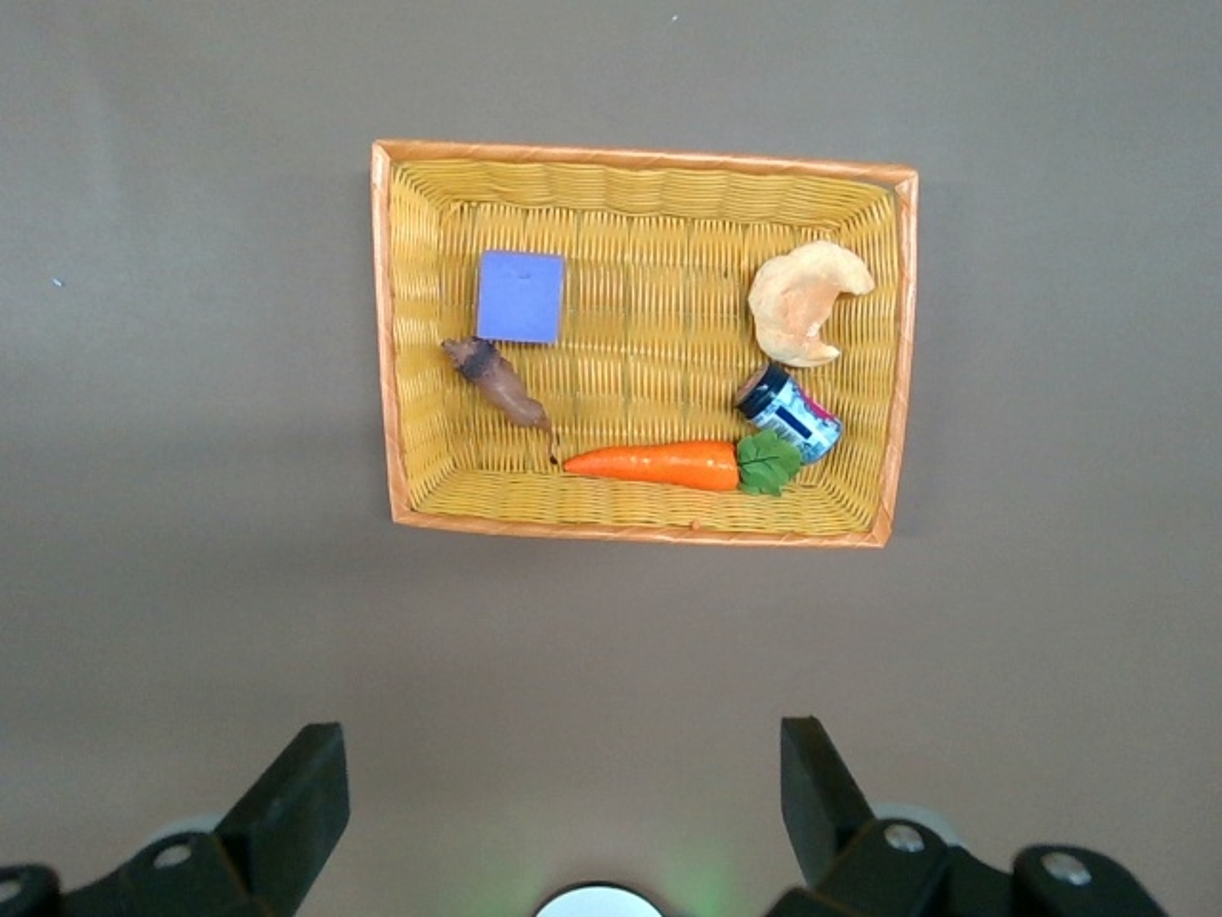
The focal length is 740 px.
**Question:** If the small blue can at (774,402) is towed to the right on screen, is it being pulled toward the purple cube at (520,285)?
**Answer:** No

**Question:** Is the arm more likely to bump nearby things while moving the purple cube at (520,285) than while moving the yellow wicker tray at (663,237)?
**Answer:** No

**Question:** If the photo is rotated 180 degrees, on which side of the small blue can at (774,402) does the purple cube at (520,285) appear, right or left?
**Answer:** Right

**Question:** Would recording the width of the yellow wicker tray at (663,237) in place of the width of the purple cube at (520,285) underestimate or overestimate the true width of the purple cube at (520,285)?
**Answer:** Overestimate

